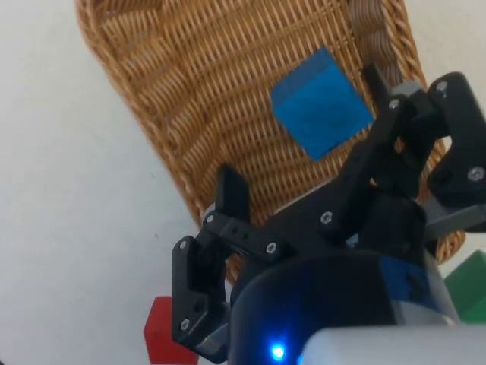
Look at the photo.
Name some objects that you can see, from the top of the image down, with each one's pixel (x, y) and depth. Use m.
brown wicker basket: [199, 77], 0.355 m
green block: [466, 285], 0.427 m
red block: [162, 349], 0.468 m

